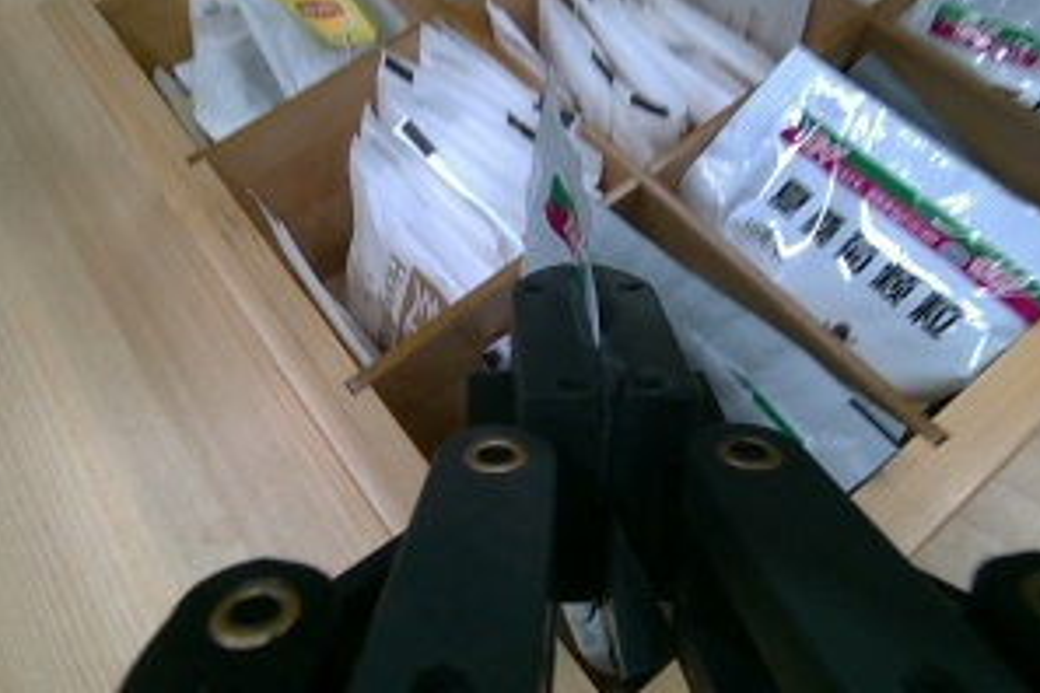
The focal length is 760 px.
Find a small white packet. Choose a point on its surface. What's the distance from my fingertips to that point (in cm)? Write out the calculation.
Where the fingertips would meet: at (573, 317), depth ≈ 11.2 cm
Small white packet: at (926, 264), depth ≈ 14.0 cm
Forward = object depth - fingertip depth = 14.0 - 11.2 = 2.8 cm
Right of the fingertips ≈ 6.7 cm
Down from the fingertips ≈ -0.8 cm
Straight-line distance = sqrt(forward^2 + right^2 + down^2) = sqrt(2.8^2 + 6.7^2 + (-0.8)^2) = 7.3 cm
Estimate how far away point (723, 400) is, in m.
0.132
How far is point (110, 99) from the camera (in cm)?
18.0
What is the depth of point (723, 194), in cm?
16.0
